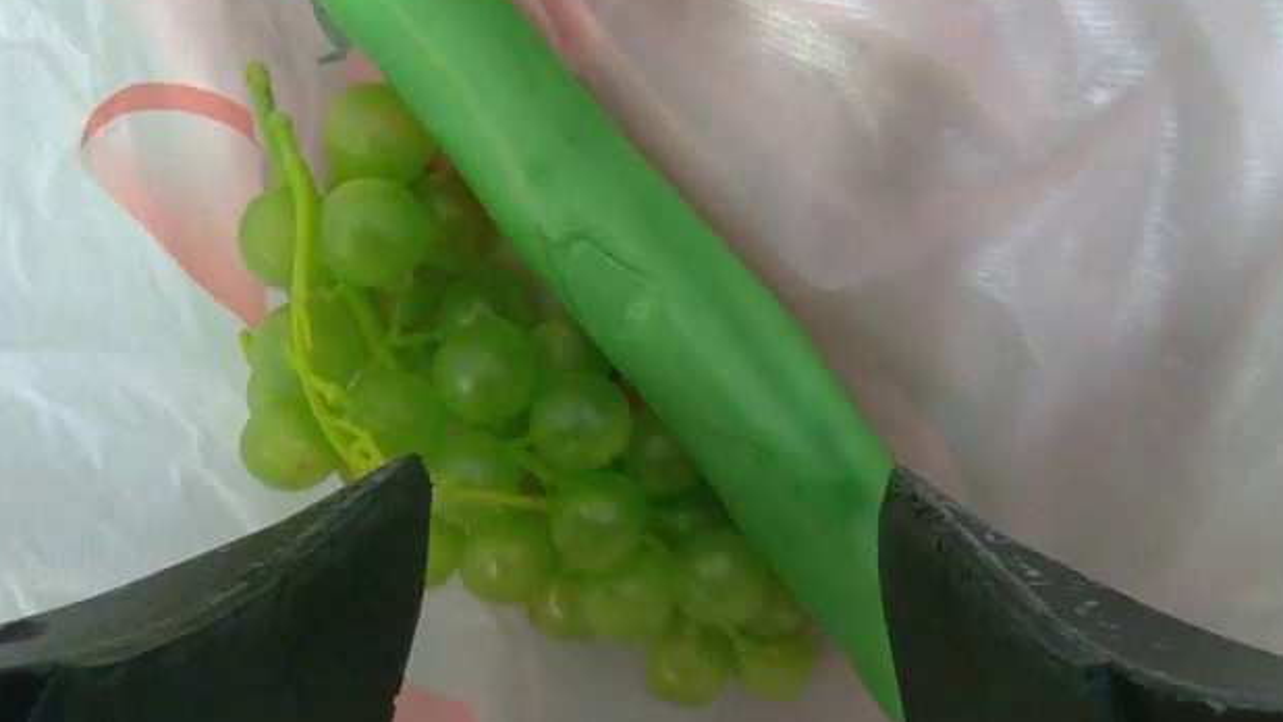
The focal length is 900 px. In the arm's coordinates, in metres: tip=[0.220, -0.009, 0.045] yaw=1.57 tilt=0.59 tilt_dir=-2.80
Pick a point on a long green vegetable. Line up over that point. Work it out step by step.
Long green vegetable: pixel (644, 285)
Spot straight below the gripper: (675, 449)
Offset right in the picture ≈ -0.003 m
Offset up in the picture ≈ 0.031 m
Picture right, in the arm's axes = (cos(yaw), sin(yaw)) = (cos(1.57), sin(1.57)) = (0.001, 1.000)
Picture up, in the arm's axes = (-sin(yaw), cos(yaw)) = (-1.000, 0.001)
Move = offset right · picture right + offset up · picture up = -0.003 · (0.001, 1.000) + 0.031 · (-1.000, 0.001) = (-0.031, -0.003) m
New position = tip + move = (0.220, -0.009) + (-0.031, -0.003) = (0.189, -0.012) m
Distance to move = √((-0.031)² + (-0.003)²) = 0.031 m
Already lined up (within 0.02 m)? 0.031 ≥ 0.02, so no
